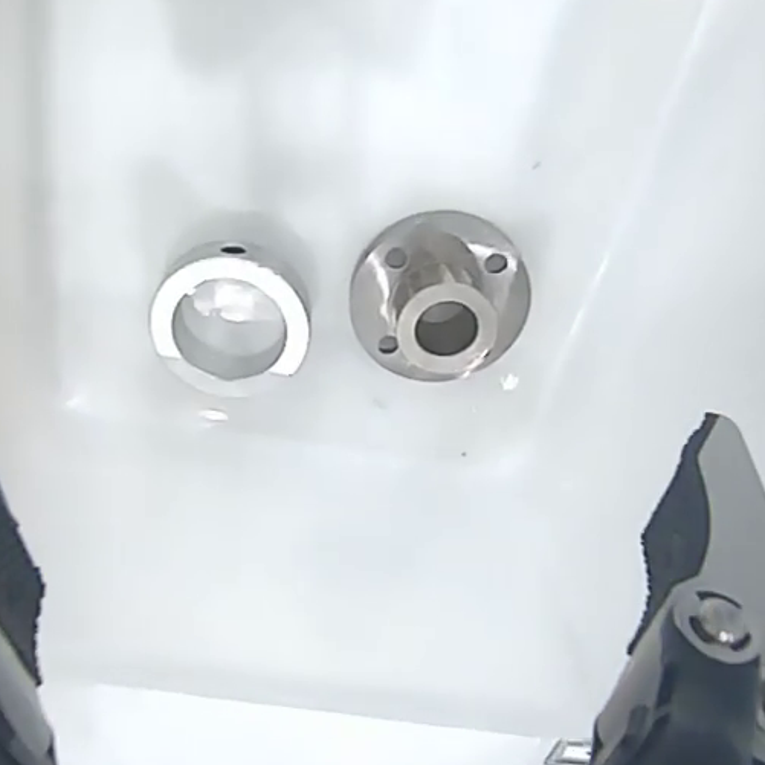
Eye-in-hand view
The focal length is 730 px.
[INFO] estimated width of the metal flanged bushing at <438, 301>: 5.4 cm
